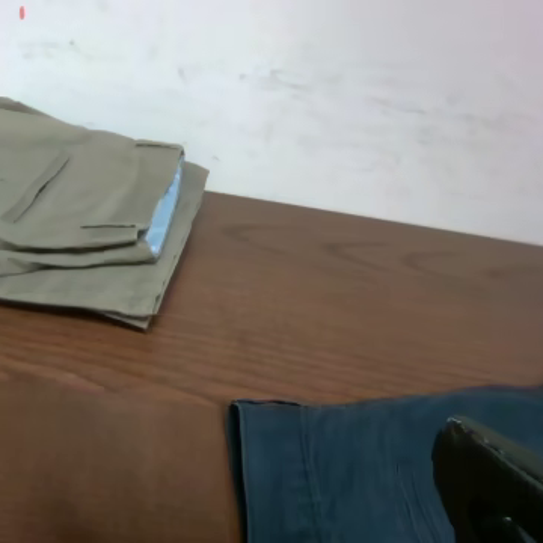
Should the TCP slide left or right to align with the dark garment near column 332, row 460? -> Right.
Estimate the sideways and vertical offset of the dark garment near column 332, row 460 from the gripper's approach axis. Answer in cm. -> Right 7.7 cm, down 15.7 cm.
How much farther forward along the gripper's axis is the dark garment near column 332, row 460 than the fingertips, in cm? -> 14.1 cm.
